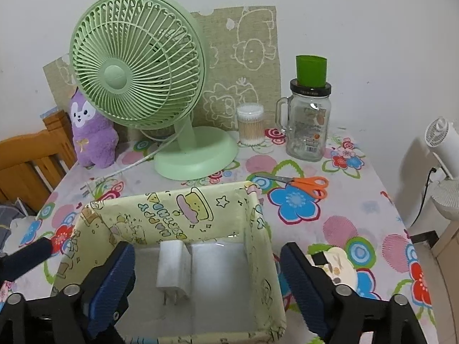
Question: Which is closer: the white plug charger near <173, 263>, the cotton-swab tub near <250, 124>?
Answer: The white plug charger, I think.

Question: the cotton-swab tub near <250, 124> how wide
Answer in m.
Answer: The cotton-swab tub near <250, 124>: about 0.051 meters.

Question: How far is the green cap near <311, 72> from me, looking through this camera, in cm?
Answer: It's 28.2 centimeters away.

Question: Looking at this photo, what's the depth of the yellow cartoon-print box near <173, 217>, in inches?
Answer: Around 9.7 inches.

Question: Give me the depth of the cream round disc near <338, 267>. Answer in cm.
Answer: Its depth is about 21.6 centimeters.

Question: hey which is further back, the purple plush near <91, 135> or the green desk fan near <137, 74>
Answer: The farther one is the purple plush.

